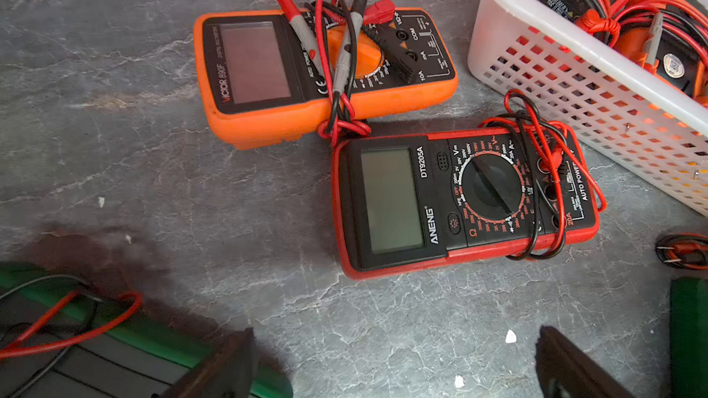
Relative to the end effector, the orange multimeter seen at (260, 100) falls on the left.
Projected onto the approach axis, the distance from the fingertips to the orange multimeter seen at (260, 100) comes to 109 mm.
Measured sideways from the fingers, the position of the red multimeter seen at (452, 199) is 40 mm right.
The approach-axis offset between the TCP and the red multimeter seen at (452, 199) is 106 mm.
